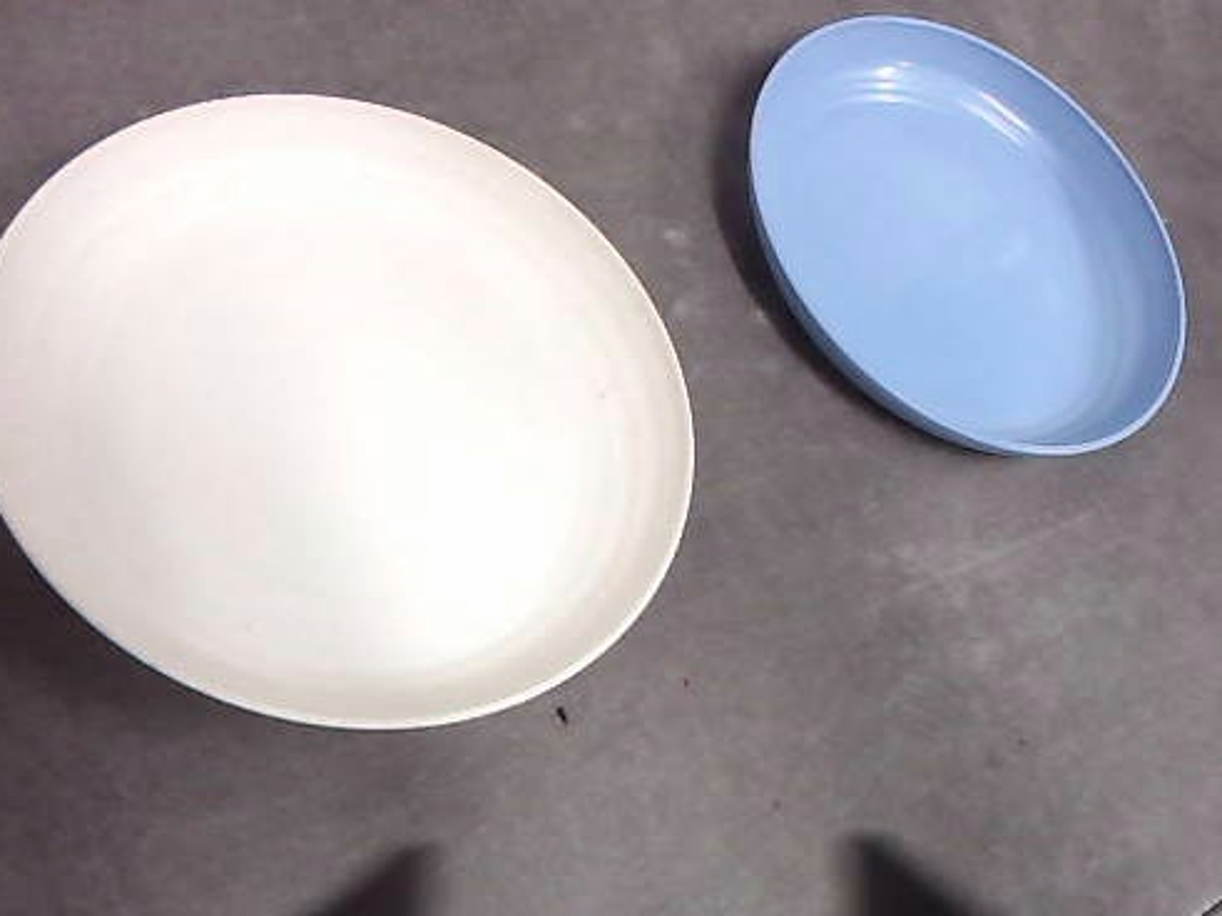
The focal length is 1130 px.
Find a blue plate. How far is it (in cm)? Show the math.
Position in the image: (969, 232)
Edges: (780, 59), (1144, 423)
Size in pixels = √((1144 − 780)² + (423 − 59)²) = 515 px
True size ≈ 20.2 cm
Depth = focal length × true size ÷ size in pixels = 1130 × 20.2 ÷ 515 = 44.3 cm
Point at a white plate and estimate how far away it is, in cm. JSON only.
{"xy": [324, 411], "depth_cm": 34.3}
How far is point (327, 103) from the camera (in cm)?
35.5
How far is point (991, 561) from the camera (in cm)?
42.5
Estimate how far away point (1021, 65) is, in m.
0.501
